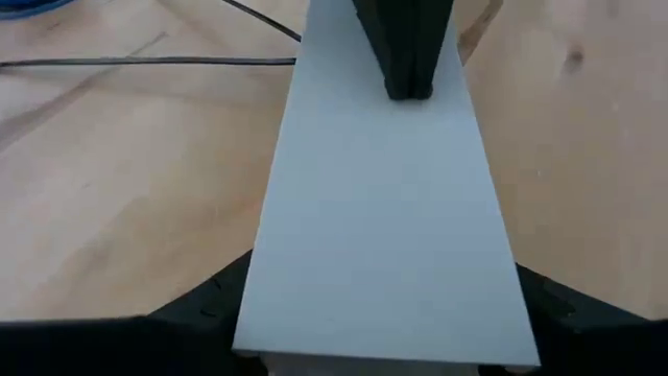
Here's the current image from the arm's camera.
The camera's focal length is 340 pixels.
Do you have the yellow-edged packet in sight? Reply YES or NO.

NO

